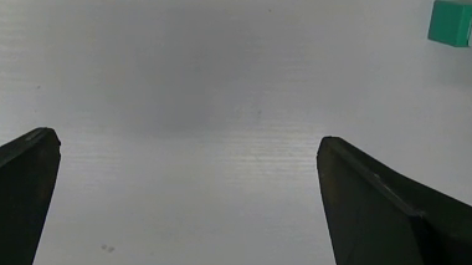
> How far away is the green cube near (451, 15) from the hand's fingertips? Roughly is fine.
27 cm.
